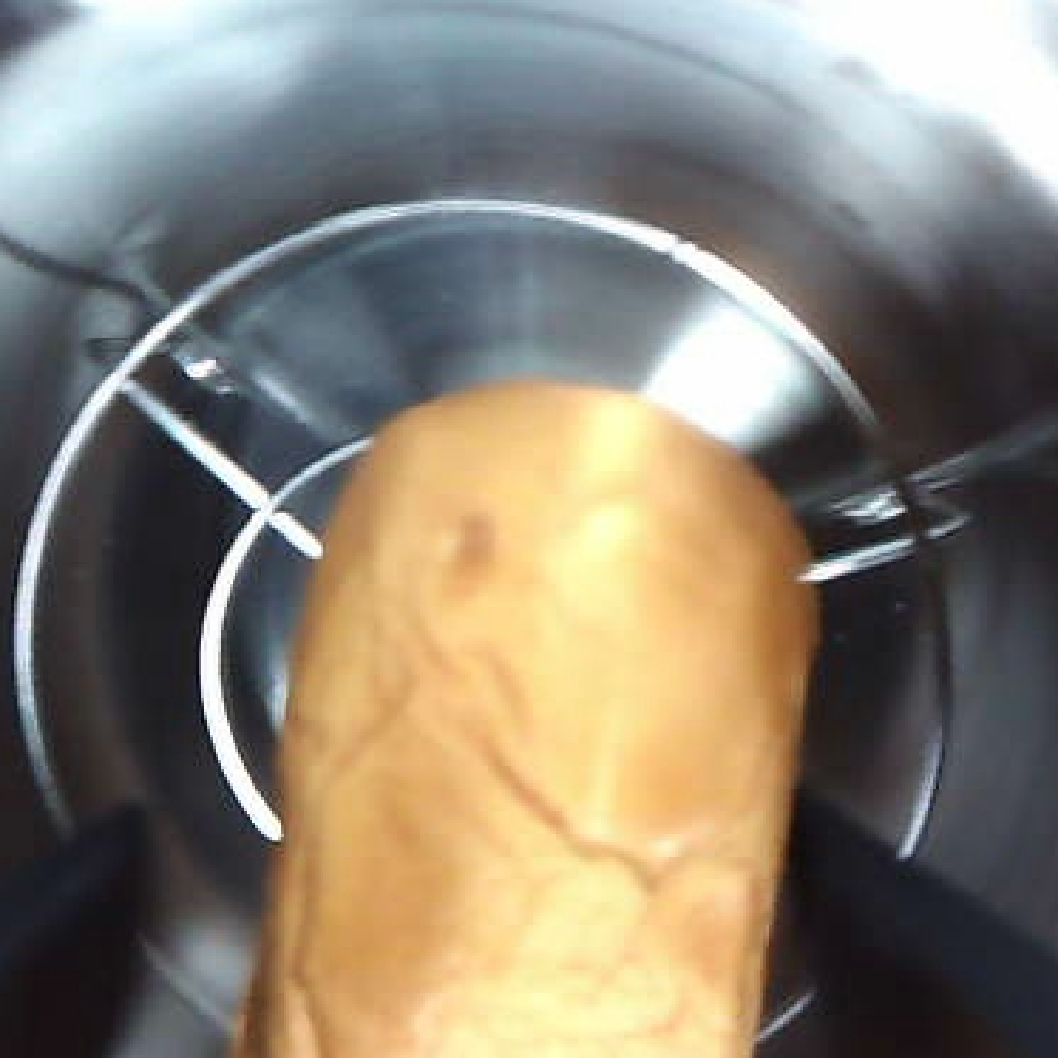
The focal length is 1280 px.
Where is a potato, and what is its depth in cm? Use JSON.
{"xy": [531, 823], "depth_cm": 10.0}
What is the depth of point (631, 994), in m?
0.100
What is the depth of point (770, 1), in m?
0.113
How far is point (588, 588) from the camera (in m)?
0.100
